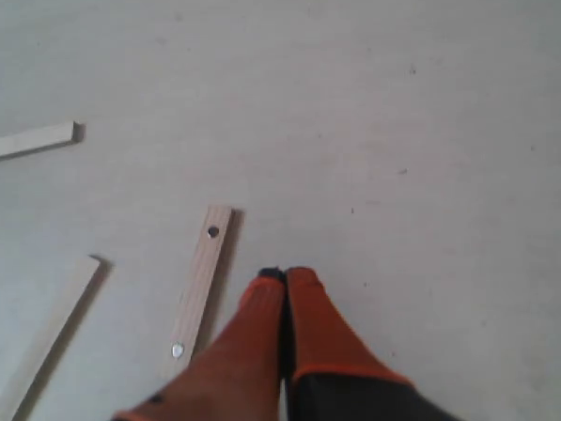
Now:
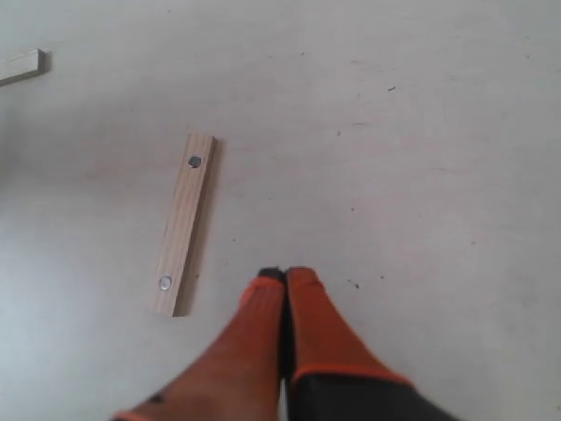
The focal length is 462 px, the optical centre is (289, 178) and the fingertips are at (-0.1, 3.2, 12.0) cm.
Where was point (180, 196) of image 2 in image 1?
[198, 265]
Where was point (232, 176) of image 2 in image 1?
[248, 247]
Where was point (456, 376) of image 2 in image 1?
out of view
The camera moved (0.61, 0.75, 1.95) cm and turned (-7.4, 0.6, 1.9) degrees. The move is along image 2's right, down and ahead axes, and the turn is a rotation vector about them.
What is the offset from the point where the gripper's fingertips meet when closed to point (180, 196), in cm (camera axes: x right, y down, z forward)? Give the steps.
Match in image 1: (198, 265)
Lens distortion: small
Without the rotation = (198, 265) rotated by (7.4, -0.6, -1.9) degrees = (196, 207)
Disparity in x = 196 - 180 = 16 px
Pixels from centre = 196 - 289 = -93 px
Depth = (focal length * move right - pixels from centre * move ahead) / disparity = (462 * 0.61 - (-93) * 1.95) / 16 = (281.82 - (-181.35)) / 16 = 463.17 / 16 = 28.9 cm
Right of the camera = (x - centre x) * depth / focal length = (180 - 289) * 28.9 / 462 = -6.8 cm
Down from the camera = (y - centre y) * depth / focal length = (196 - 178) * 28.9 / 462 = 1.1 cm
From the fingertips = (right, down, depth) - fingertips = (-6.8, 1.1, 28.9) - (-0.1, 3.2, 12.0) = (-6.7, -2.1, 16.9) cm
Between the fingers? no
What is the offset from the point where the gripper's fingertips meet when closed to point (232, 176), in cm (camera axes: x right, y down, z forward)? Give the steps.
Match in image 1: (248, 247)
Lens distortion: small
Without the rotation = (248, 247) rotated by (7.4, -0.6, -1.9) degrees = (245, 188)
Disparity in x = 245 - 232 = 13 px
Pixels from centre = 245 - 289 = -44 px
Depth = (focal length * move right - pixels from centre * move ahead) / disparity = (462 * 0.61 - (-44) * 1.95) / 13 = (281.82 - (-85.8)) / 13 = 367.62 / 13 = 28.3 cm
Right of the camera = (x - centre x) * depth / focal length = (232 - 289) * 28.3 / 462 = -3.5 cm
Down from the camera = (y - centre y) * depth / focal length = (176 - 178) * 28.3 / 462 = -0.1 cm
From the fingertips = (right, down, depth) - fingertips = (-3.5, -0.1, 28.3) - (-0.1, 3.2, 12.0) = (-3.4, -3.3, 16.3) cm
Between the fingers? no
